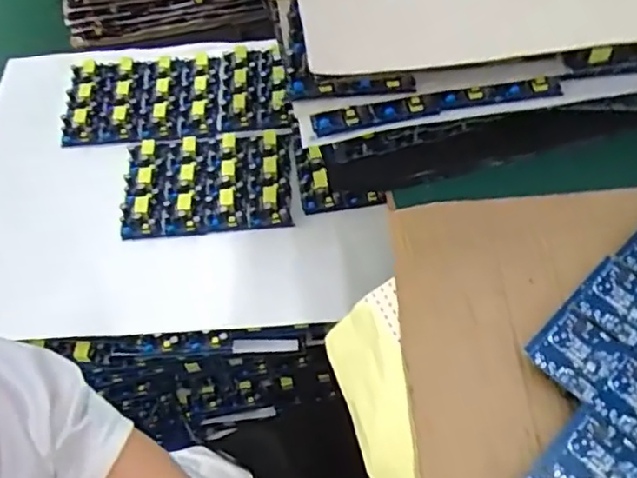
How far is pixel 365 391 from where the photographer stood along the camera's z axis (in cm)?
43.5

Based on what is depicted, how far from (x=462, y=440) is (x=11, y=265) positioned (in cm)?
57.5

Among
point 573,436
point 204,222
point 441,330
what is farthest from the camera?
point 204,222

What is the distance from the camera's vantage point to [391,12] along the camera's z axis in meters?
0.62

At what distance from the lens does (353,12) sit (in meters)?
0.61

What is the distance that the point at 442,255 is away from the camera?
1.494 feet

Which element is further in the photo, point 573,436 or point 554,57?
point 554,57

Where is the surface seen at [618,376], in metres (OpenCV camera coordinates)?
(0.182, 0.083, 0.385)

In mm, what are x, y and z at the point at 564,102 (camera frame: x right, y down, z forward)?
(189, -105, 484)

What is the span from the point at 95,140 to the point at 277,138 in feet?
0.76

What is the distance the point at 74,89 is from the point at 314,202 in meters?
0.36

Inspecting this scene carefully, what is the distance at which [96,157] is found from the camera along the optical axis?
2.529ft

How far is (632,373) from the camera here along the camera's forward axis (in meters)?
0.39

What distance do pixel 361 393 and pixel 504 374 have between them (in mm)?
96

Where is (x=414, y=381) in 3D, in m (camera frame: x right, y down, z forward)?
(0.062, 0.092, 0.410)

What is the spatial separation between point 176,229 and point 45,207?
0.557ft

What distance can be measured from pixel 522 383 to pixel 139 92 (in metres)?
0.60

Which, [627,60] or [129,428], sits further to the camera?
[627,60]

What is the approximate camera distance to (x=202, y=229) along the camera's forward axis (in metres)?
0.70

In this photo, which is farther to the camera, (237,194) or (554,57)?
(237,194)

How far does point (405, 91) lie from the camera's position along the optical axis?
461 mm

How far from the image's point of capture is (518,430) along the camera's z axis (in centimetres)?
39.0

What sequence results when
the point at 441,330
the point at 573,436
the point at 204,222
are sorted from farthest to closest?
1. the point at 204,222
2. the point at 441,330
3. the point at 573,436
